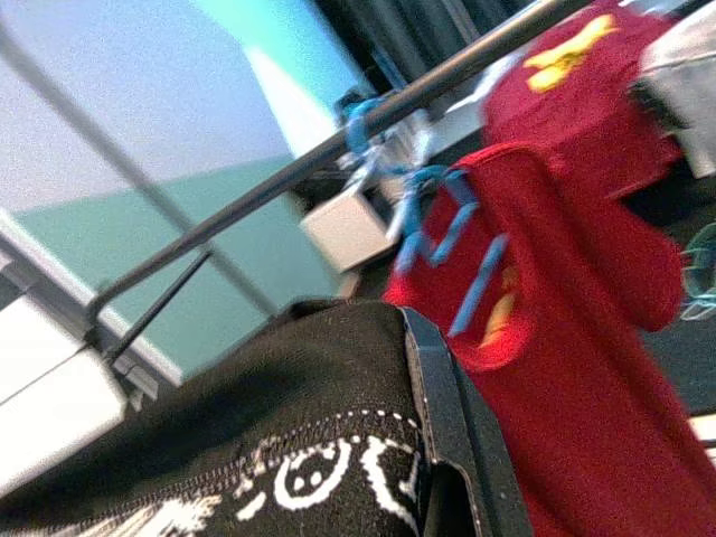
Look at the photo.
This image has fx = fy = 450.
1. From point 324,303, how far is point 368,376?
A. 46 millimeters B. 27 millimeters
A
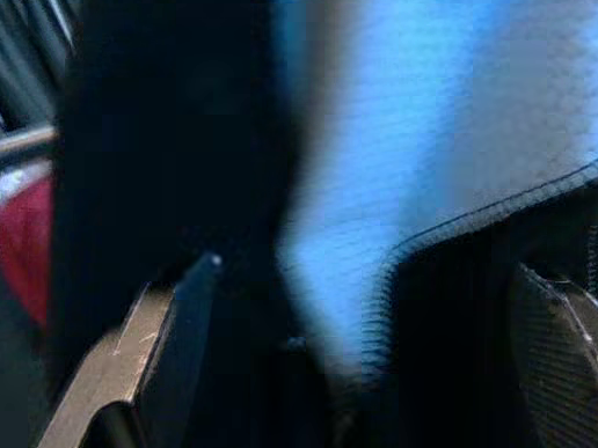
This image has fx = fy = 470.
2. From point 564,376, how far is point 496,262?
27 millimeters
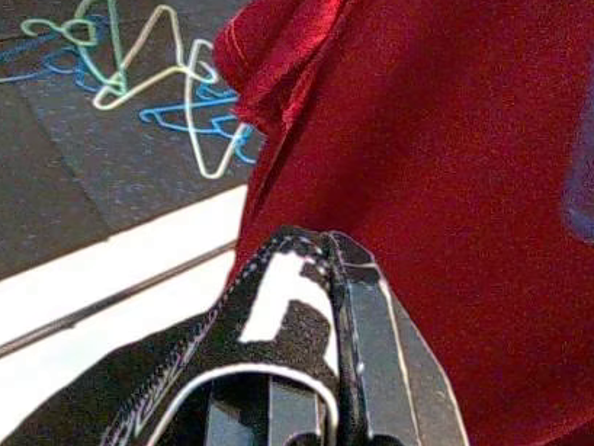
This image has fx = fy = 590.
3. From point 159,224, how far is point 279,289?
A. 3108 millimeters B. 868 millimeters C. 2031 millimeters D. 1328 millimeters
B
